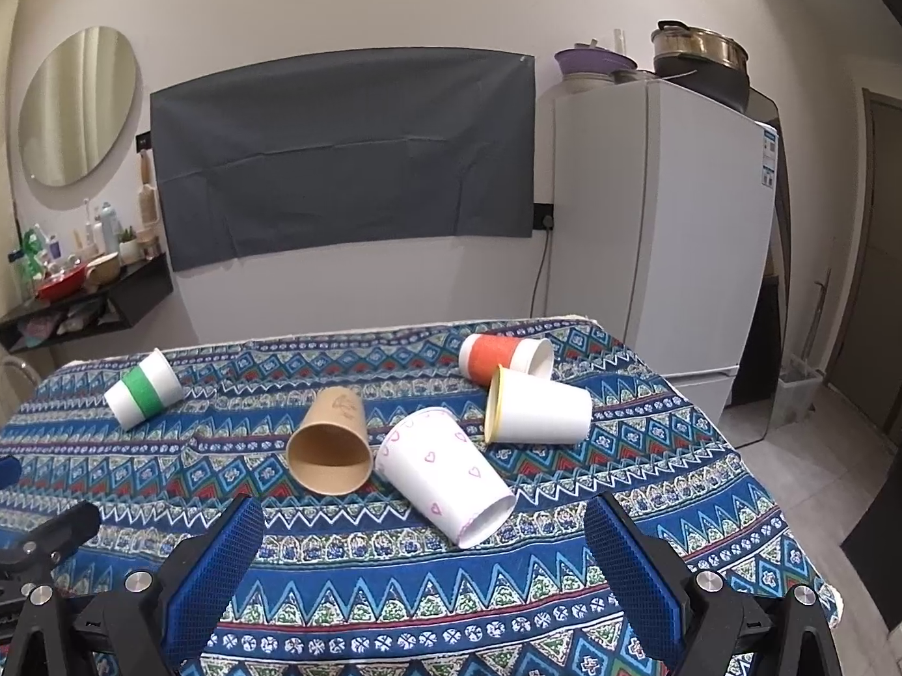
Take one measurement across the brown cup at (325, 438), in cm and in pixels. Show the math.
Physical size ≈ 9.0 cm
Edges: (318, 393), (335, 494)
Apparent size = √((335 - 318)² + (494 - 393)²) = 102 px
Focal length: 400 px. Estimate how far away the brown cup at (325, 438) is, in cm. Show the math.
Depth = focal length × physical size / apparent size = 400 × 9.0 / 102 = 35.3 cm
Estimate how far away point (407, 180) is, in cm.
105.7
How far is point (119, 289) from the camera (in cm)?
82.7
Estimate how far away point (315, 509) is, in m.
0.31
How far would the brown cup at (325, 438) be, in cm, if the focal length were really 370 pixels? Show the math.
Depth = focal length × physical size / apparent size = 370 × 9.0 / 102 = 32.6 cm
